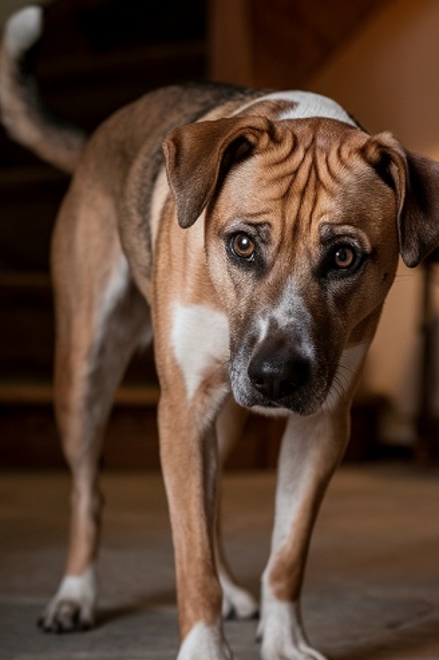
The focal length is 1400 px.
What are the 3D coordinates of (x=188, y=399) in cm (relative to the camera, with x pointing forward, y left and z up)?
(241, 5, -12)

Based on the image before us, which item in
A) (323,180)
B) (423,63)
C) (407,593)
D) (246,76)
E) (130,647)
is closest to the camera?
(323,180)

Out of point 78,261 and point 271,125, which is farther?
point 78,261

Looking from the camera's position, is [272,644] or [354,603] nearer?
[272,644]

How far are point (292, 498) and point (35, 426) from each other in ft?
8.64

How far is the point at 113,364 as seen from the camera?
9.97 ft

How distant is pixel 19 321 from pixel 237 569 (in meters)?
2.19

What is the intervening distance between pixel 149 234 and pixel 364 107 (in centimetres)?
323

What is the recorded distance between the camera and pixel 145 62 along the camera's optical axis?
211 inches

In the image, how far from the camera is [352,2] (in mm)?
5373

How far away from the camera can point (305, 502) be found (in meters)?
2.50

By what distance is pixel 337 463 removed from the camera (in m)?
2.56

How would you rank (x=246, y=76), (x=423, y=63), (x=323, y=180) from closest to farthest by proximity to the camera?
(x=323, y=180)
(x=246, y=76)
(x=423, y=63)

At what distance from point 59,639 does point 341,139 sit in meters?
1.15

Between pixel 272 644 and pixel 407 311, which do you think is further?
pixel 407 311

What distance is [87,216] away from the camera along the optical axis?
10.0 feet

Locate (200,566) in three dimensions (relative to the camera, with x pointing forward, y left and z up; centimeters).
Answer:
(235, 3, -39)

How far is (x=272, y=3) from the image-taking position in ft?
16.4

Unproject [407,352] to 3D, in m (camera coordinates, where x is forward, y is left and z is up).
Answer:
(5.81, -0.78, -0.09)

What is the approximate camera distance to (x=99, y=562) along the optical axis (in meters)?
3.49

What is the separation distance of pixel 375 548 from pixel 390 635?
0.96 meters

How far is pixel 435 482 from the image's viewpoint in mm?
5041

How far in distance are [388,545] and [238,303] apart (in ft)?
5.70
